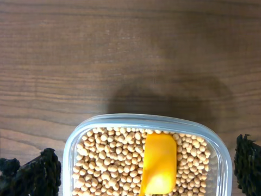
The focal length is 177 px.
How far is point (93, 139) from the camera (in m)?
0.178
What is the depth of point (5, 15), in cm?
24.5
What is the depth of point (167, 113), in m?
0.230
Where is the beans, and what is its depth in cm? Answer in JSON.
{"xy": [110, 160], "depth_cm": 17.7}
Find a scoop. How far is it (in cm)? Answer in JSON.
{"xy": [158, 163], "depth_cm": 16.5}
